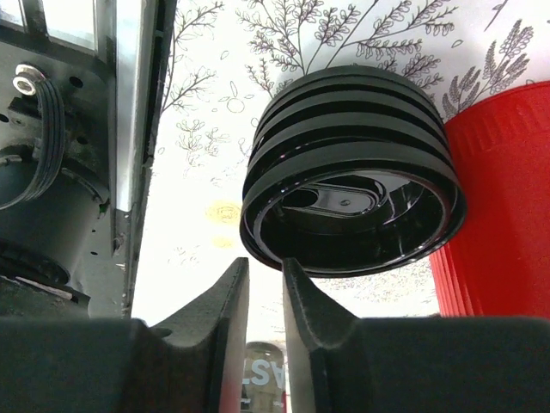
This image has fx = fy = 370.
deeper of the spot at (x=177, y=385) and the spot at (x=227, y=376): spot at (x=227, y=376)
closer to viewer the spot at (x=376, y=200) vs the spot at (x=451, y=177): spot at (x=451, y=177)
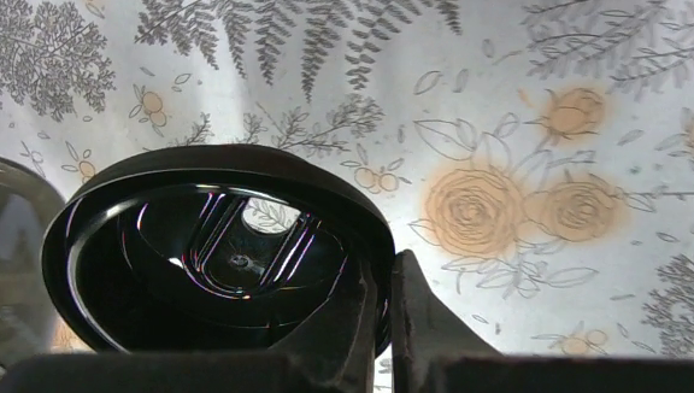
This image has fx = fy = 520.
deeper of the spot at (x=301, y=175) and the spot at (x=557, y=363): spot at (x=301, y=175)
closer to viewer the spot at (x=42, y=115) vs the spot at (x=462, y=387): spot at (x=462, y=387)
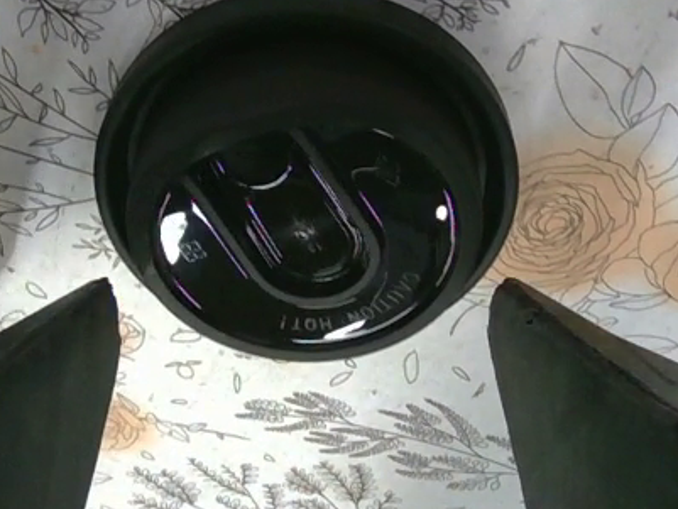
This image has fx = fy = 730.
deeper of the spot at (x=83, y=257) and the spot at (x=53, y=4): spot at (x=83, y=257)
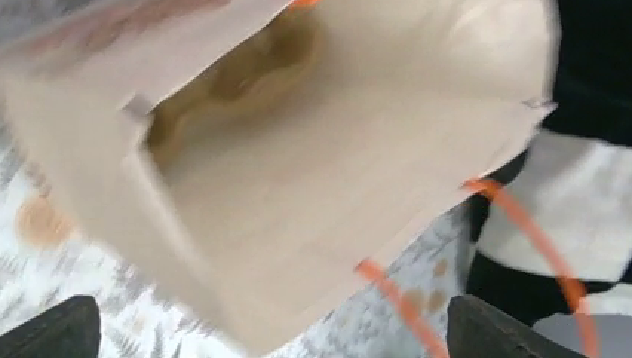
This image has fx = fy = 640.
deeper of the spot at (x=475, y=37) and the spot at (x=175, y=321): spot at (x=175, y=321)
